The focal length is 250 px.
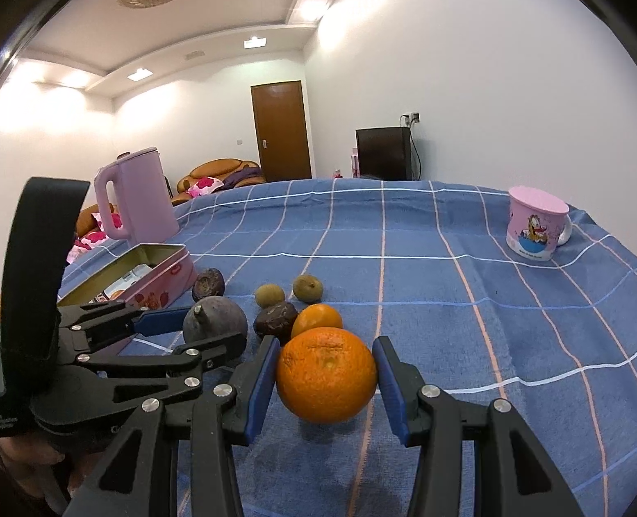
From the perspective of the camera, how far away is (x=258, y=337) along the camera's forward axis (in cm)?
20.0

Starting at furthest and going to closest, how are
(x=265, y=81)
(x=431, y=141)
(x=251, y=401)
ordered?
(x=265, y=81)
(x=431, y=141)
(x=251, y=401)

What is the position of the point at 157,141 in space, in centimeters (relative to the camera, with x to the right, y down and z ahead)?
(-279.2, -208.4, 338.8)

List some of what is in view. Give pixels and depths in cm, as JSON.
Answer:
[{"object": "big orange", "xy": [326, 374], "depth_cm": 9.1}]

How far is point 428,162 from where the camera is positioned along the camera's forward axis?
1461mm

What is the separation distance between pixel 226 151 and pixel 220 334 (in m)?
4.436

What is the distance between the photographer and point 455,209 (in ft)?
1.209

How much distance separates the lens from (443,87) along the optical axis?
1.073 m

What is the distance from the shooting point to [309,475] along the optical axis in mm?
96

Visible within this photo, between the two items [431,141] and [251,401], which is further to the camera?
[431,141]

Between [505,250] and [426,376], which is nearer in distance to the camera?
[426,376]

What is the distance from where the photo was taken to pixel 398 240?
0.339 m

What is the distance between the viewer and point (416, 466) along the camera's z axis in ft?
0.295

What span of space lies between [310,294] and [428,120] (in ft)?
5.249

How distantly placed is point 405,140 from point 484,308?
153.3 cm

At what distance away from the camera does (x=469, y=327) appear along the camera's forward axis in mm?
173

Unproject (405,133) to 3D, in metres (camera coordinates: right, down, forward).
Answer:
(0.549, -0.810, 1.408)

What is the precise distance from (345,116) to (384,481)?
3.069 metres
